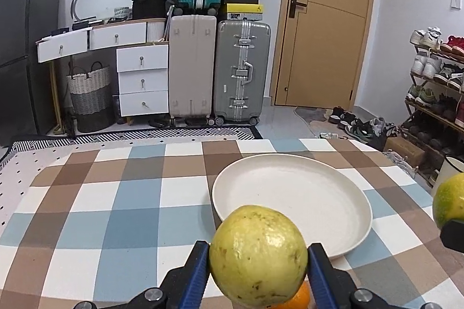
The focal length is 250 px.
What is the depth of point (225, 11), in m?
1.332
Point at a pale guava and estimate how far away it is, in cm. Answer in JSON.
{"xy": [258, 257], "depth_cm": 9.6}
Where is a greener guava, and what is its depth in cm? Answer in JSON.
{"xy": [462, 200], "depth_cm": 11.1}
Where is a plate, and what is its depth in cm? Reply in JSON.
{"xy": [344, 204], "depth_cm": 32.1}
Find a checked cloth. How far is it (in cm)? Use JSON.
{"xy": [65, 245], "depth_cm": 20.7}
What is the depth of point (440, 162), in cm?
125.5
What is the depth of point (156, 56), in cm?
128.6
